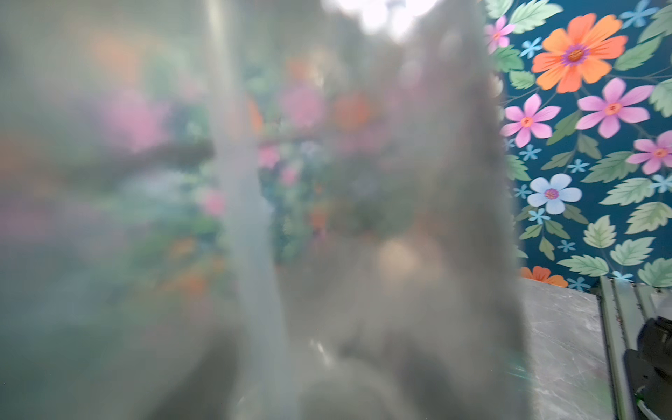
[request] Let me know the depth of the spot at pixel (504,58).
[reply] 48.9 cm
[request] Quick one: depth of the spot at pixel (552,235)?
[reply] 53.9 cm
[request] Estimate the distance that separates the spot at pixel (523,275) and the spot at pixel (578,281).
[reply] 9.7 cm
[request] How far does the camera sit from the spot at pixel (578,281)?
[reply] 53.6 cm
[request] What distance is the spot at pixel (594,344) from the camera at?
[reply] 40.7 cm
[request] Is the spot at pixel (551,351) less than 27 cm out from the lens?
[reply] no
